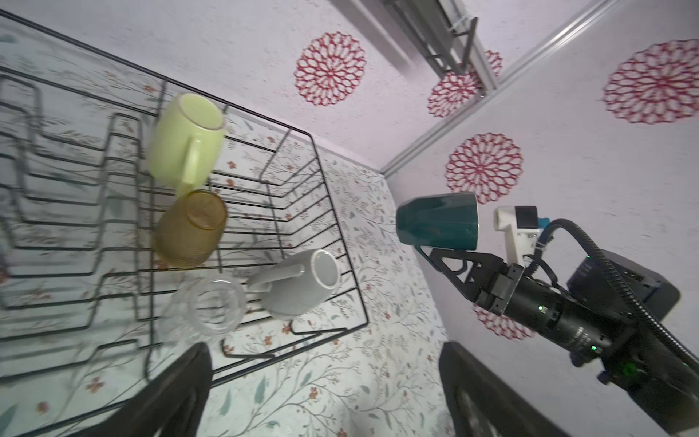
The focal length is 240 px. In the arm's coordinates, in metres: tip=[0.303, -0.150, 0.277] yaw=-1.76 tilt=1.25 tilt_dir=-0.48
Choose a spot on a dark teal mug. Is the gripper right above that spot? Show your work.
Dark teal mug: at (437, 223)
Spot straight below the gripper: (156, 402)
Offset right in the picture ≈ 0.241 m
Offset up in the picture ≈ 0.194 m
Picture right, in the arm's axes = (cos(yaw), sin(yaw)) = (cos(-1.76), sin(-1.76)) = (-0.188, -0.982)
Picture up, in the arm's axes = (-sin(yaw), cos(yaw)) = (0.982, -0.188)
Move = offset right · picture right + offset up · picture up = 0.241 · (-0.188, -0.982) + 0.194 · (0.982, -0.188) = (0.145, -0.273) m
Target = tip + move = (0.303, -0.150) + (0.145, -0.273) = (0.448, -0.423) m
Length of the move = √(0.145² + (-0.273)²) = 0.309 m
Lined up (within 0.02 m)? 0.309 ≥ 0.02, so no
